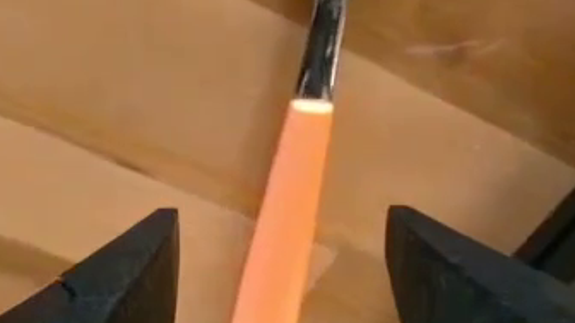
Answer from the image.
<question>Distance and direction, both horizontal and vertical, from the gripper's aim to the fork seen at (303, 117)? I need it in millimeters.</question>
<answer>Right 7 mm, up 9 mm</answer>
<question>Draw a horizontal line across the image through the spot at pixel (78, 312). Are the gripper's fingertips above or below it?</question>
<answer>Above</answer>
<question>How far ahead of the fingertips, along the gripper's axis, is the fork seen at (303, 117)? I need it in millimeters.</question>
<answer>41 mm</answer>
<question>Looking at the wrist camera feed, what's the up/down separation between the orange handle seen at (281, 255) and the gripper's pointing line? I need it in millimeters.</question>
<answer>Down 35 mm</answer>
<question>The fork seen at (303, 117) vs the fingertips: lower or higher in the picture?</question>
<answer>Higher</answer>
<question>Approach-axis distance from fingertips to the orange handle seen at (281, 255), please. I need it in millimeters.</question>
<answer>44 mm</answer>
